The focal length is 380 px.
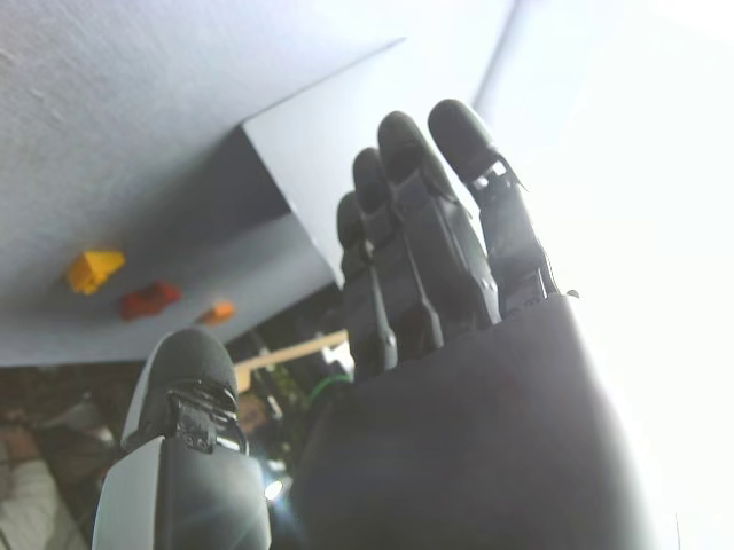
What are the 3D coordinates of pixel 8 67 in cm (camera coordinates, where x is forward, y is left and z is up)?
(15.6, 16.6, 9.8)

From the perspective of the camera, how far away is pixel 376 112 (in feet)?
0.886

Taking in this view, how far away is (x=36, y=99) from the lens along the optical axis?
17.5cm

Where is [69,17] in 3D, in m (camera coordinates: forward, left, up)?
(0.153, 0.136, 0.116)

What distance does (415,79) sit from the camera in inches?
10.87

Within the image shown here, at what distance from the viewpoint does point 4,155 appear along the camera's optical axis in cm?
19.0

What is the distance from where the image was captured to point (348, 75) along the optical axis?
10.71 inches

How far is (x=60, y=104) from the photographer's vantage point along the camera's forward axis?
184 millimetres

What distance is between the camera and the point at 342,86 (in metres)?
0.271

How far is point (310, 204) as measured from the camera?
0.842 feet

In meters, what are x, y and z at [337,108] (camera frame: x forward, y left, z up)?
(0.268, 0.039, 0.131)

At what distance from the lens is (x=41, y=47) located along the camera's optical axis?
0.156m
